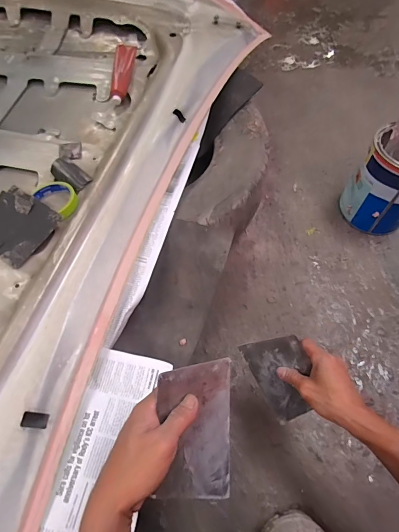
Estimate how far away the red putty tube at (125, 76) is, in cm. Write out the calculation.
Endpoints: (127, 45), (116, 99)
Real span ≈ 13.1 cm
Span in pixels = √((127 − 116)² + (99 − 45)²) = 55 px
Focal length ≈ 320 px
Distance from the camera = focal length × real span / span in pixels = 320 × 13.1 / 55 = 76.2 cm
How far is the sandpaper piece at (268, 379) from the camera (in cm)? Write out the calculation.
Endpoints: (266, 340), (305, 413)
Real span ≈ 13.3 cm
Span in pixels = √((305 − 266)² + (413 − 340)²) = 83 px
Distance from the camera = focal length × real span / span in pixels = 320 × 13.3 / 83 = 51.3 cm
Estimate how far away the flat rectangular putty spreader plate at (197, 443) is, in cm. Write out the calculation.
Endpoints: (192, 364), (191, 499)
Real span ≈ 14.6 cm
Span in pixels = √((192 − 191)² + (499 − 364)²) = 135 px
Distance from the camera = focal length × real span / span in pixels = 320 × 14.6 / 135 = 34.6 cm
